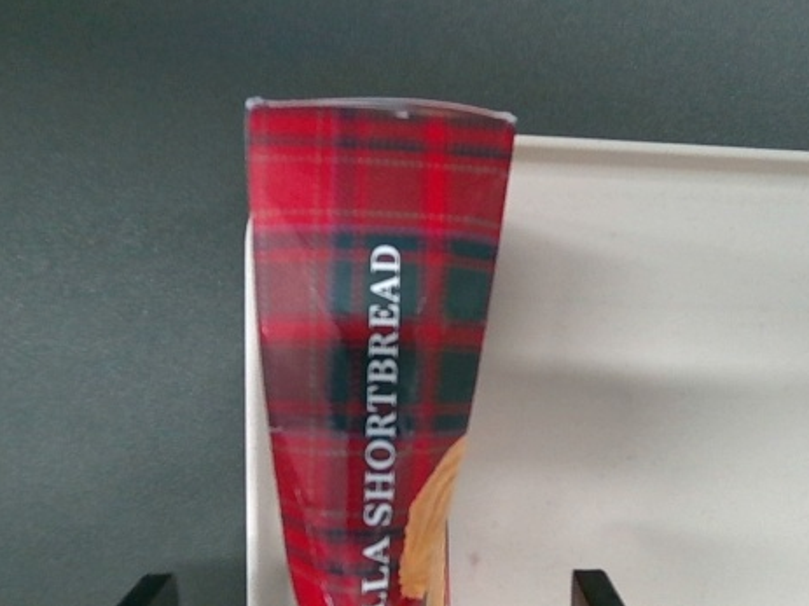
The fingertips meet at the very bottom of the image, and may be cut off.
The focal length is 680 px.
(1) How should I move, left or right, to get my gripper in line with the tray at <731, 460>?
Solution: Confirmed: right.
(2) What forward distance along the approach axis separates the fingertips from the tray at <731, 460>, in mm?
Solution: Around 60 mm forward.
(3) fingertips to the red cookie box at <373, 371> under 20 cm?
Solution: Yes.
